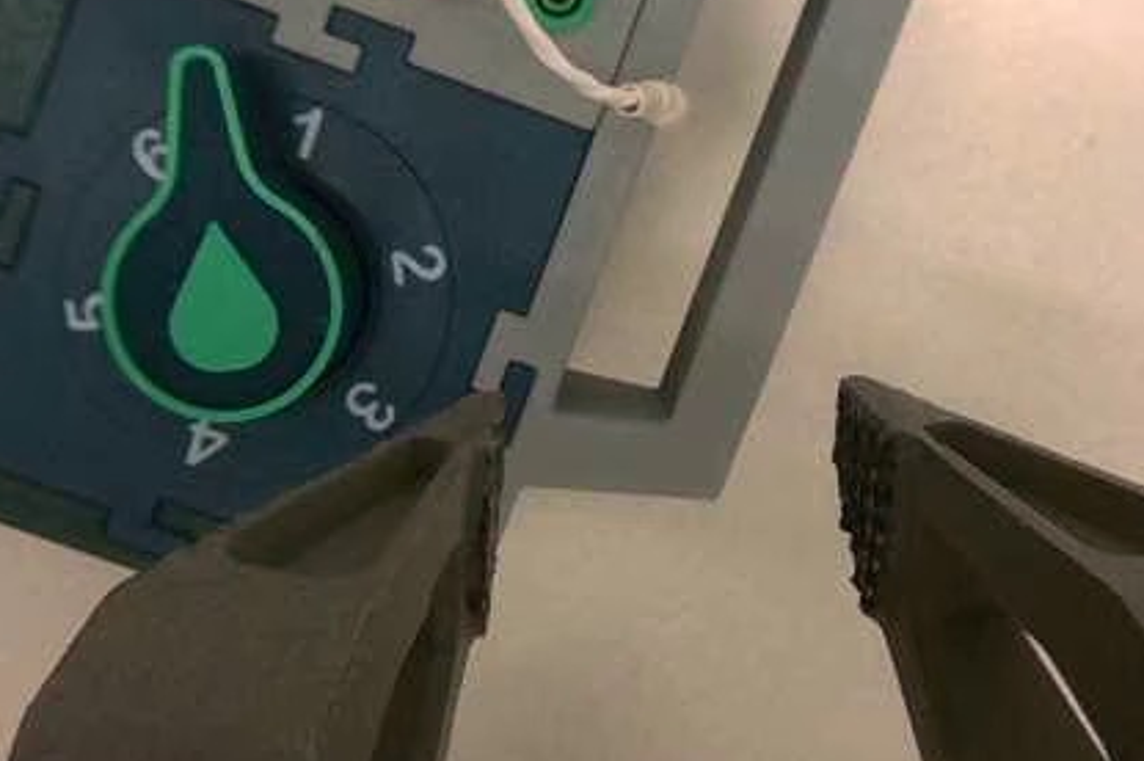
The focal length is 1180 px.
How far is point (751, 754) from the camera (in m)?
0.32
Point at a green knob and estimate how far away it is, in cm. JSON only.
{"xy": [224, 288], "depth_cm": 19.9}
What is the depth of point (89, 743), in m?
0.07
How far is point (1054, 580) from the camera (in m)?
0.09
